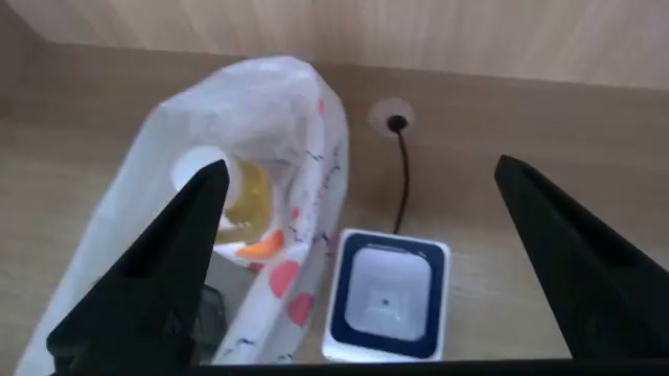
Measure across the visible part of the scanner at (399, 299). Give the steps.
Physical span ~ 9.3 cm
Opposite edges: (332, 294), (446, 303)
Span in the image = sqrt((446 - 332)**2 + (303 - 294)**2) = 114 px
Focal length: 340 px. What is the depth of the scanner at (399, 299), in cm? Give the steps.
Distance = focal length * physical span / span in the image = 340 * 9.3 / 114 = 27.7 cm
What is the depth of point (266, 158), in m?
0.368
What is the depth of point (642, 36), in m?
0.348
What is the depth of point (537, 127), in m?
0.425
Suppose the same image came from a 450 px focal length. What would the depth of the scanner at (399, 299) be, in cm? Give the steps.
Distance = focal length * physical span / span in the image = 450 * 9.3 / 114 = 36.7 cm
